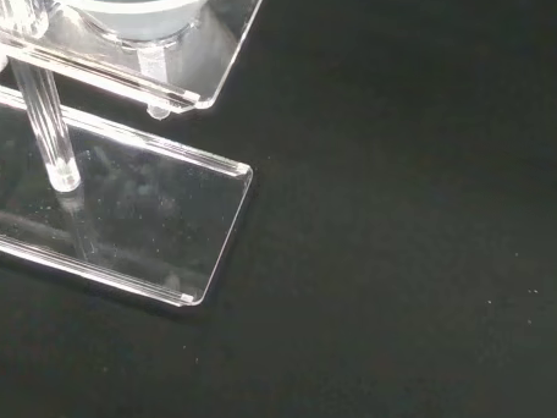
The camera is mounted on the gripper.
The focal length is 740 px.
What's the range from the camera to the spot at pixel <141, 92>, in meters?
It's roughly 0.27 metres from the lens.
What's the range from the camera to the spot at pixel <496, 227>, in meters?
It's roughly 0.46 metres from the lens.
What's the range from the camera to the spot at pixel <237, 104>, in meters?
It's roughly 0.48 metres from the lens.
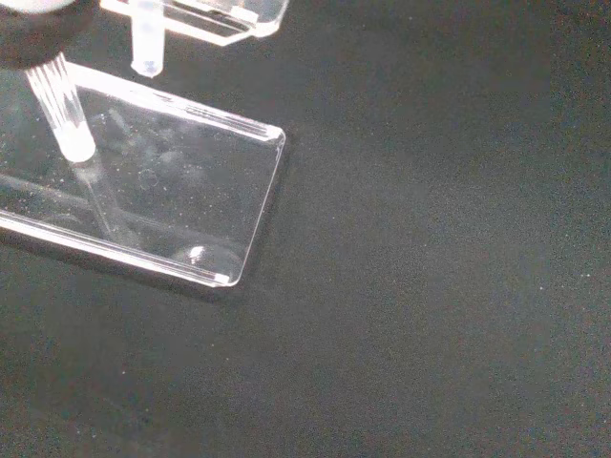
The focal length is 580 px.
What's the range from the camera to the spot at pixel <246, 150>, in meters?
It's roughly 0.32 metres from the lens.
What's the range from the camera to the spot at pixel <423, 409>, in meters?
It's roughly 0.28 metres from the lens.
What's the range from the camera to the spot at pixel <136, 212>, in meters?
It's roughly 0.30 metres from the lens.
